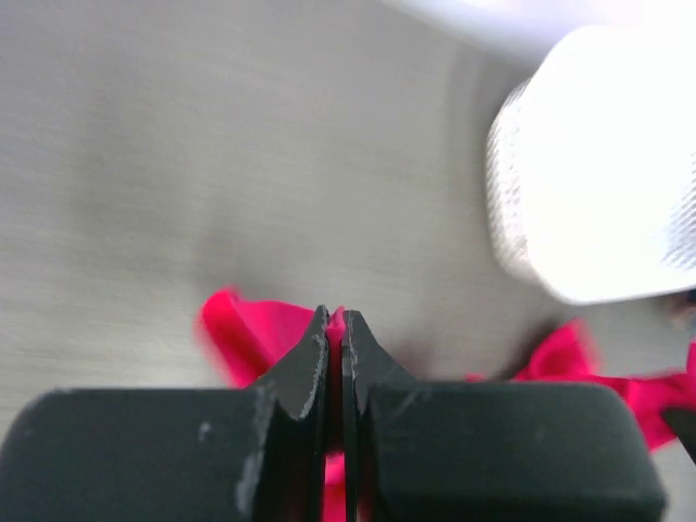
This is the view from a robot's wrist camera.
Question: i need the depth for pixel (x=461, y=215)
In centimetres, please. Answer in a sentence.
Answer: Relative to the camera, pixel (x=461, y=215) sits at a depth of 48.3 centimetres.

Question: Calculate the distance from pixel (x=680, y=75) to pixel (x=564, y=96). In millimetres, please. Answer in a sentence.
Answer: The estimated distance from pixel (x=564, y=96) to pixel (x=680, y=75) is 130 millimetres.

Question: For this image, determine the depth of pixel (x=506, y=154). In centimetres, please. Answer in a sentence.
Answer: The distance from the camera to pixel (x=506, y=154) is 44.1 centimetres.

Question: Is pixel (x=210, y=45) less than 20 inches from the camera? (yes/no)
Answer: yes

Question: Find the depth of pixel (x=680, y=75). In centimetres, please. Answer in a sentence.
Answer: In camera coordinates, pixel (x=680, y=75) has a depth of 49.7 centimetres.

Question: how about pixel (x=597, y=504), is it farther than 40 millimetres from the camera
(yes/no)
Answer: no

